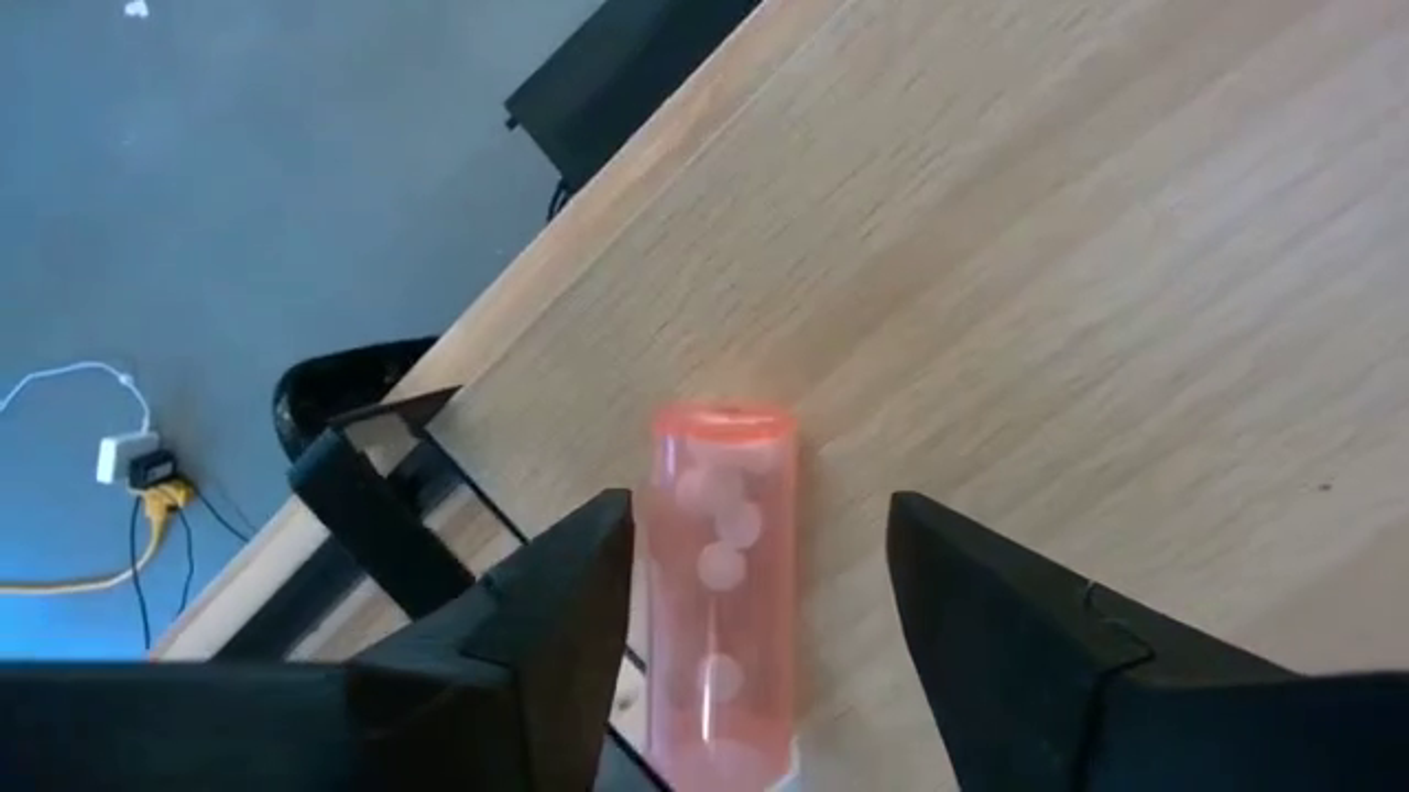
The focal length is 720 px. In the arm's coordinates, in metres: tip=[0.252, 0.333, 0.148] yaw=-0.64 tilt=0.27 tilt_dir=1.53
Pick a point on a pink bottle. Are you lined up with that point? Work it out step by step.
Pink bottle: at (721, 537)
Spot straight below the gripper: (775, 524)
Offset right in the image ≈ -0.008 m
Offset up in the image ≈ -0.002 m
Image right, in the arm's axes = (cos(yaw), sin(yaw)) = (cos(-0.64), sin(-0.64)) = (0.802, -0.597)
Image up, in the arm's axes = (-sin(yaw), cos(yaw)) = (0.597, 0.802)
Move = offset right × image right + offset up × image up = -0.008 × (0.802, -0.597) + (-0.002) × (0.597, 0.802) = (-0.008, 0.003) m
Goal = tip + move = (0.252, 0.333) + (-0.008, 0.003) = (0.244, 0.336) m
Distance to move = √((-0.008)² + 0.003²) = 0.009 m
Lined up (within 0.02 m)? 0.009 < 0.02, so yes
